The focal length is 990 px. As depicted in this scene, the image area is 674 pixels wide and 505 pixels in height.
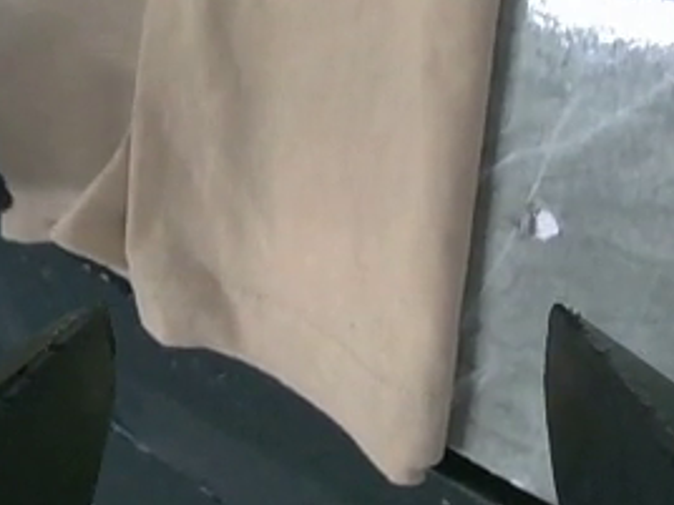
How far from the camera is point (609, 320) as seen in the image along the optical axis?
0.21 m

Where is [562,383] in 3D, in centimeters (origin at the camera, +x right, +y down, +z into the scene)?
(3.0, 1.7, 13.1)

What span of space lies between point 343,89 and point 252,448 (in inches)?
5.31

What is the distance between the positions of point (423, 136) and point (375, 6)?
0.03 metres

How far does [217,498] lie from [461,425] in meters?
0.13

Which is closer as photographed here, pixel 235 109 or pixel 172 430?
pixel 235 109

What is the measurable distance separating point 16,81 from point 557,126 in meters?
0.23

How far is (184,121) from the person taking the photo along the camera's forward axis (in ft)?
0.97

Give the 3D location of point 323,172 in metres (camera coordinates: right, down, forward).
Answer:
(-0.004, -0.021, 0.261)

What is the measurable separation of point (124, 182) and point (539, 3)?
158 mm

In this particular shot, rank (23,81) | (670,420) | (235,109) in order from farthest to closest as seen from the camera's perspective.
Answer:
(23,81) > (235,109) > (670,420)

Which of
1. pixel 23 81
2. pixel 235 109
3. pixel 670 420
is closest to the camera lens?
pixel 670 420

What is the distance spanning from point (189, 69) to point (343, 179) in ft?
0.21

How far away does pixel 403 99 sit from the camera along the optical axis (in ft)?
0.76

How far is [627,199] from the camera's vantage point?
0.20 metres

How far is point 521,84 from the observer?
208 millimetres

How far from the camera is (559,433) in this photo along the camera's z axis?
5.16 inches

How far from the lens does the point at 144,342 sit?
1.166 feet

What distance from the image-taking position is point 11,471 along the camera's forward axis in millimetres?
107

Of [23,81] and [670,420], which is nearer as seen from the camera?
[670,420]

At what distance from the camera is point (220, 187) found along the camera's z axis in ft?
0.97

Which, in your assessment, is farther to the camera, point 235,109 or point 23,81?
point 23,81

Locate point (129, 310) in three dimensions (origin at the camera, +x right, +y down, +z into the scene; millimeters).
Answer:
(-74, 20, 357)
